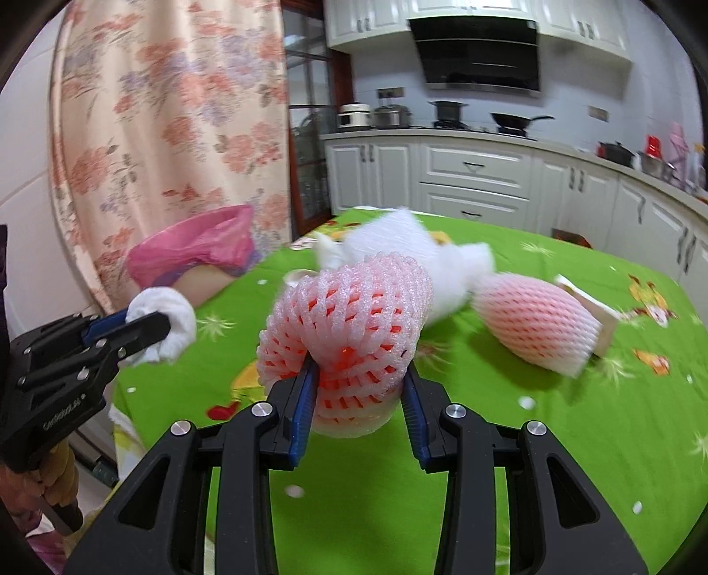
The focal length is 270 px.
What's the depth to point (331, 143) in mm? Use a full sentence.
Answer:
From the viewpoint of this photo, point (331, 143) is 1880 mm away.
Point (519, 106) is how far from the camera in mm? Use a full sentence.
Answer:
From the lens, point (519, 106) is about 1407 mm away.
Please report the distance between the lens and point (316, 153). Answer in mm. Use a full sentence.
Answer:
Measured from the camera, point (316, 153) is 2145 mm away.
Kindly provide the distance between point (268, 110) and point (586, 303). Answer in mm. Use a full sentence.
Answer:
The distance of point (268, 110) from point (586, 303) is about 855 mm.
